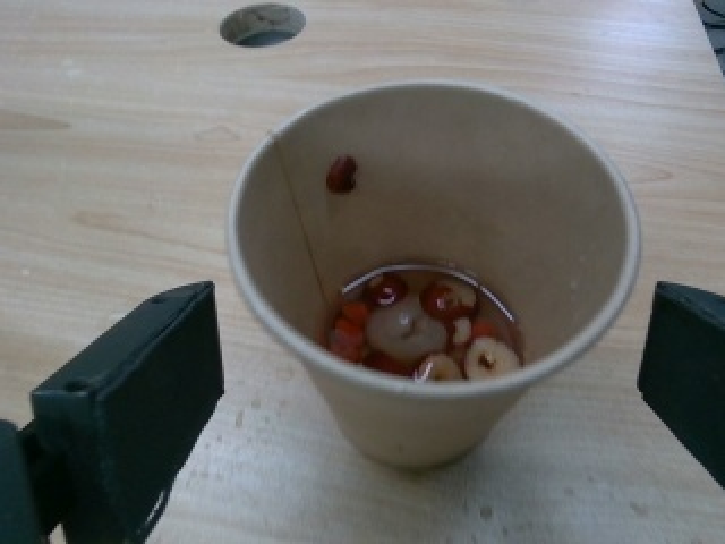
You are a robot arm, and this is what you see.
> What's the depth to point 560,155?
0.113 meters.
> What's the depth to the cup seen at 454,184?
0.139 meters.
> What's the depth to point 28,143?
0.235 meters.
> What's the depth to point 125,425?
0.065 meters.
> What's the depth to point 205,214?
0.203 meters.
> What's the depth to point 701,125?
0.218 meters.
